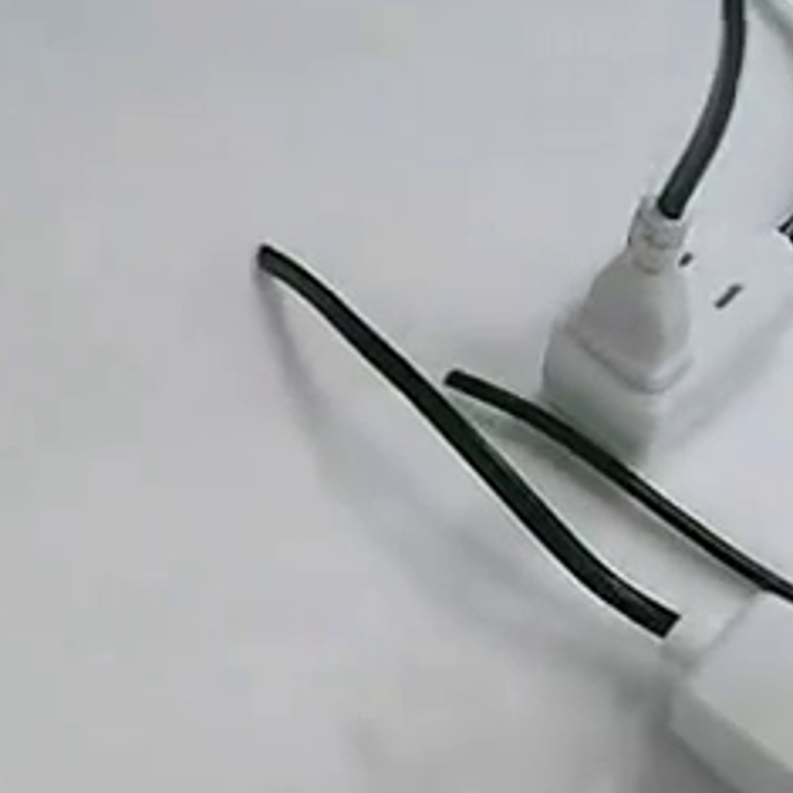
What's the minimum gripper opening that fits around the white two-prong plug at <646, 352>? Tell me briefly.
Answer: Approximately 3.1 centimetres.
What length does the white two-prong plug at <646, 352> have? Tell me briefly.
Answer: About 4.5 centimetres, I think.
